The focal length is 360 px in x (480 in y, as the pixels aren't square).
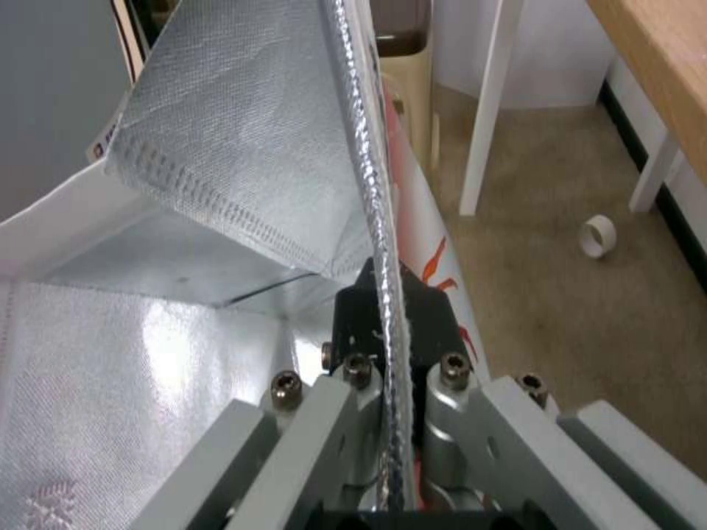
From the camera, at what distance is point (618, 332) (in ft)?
2.860

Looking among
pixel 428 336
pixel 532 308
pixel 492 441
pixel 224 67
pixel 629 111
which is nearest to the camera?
pixel 492 441

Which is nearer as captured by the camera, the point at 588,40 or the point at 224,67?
the point at 224,67

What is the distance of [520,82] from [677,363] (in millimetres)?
836

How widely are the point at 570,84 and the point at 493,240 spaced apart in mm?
624

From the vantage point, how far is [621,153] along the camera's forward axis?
117.3 centimetres

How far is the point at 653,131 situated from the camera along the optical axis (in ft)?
3.541

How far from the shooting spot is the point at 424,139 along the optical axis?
99.0 centimetres

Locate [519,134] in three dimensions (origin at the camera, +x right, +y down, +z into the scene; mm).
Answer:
(583, -357, 1271)

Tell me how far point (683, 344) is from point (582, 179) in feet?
1.485

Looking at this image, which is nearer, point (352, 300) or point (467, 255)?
point (352, 300)

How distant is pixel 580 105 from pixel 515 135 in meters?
0.279

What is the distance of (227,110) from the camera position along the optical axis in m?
0.149

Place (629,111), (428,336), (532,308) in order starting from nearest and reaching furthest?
(428,336), (532,308), (629,111)

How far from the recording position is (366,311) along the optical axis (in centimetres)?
11.5

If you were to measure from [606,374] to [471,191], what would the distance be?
0.486m

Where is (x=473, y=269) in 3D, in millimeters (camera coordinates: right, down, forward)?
(330, 2, 1005)

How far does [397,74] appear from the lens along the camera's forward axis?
0.856 m

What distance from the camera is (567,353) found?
856mm

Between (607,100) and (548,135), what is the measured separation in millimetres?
254

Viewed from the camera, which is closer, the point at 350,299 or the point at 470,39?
the point at 350,299

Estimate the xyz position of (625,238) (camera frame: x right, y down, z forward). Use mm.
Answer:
(760, -65, 1007)

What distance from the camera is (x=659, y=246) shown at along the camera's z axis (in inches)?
38.66
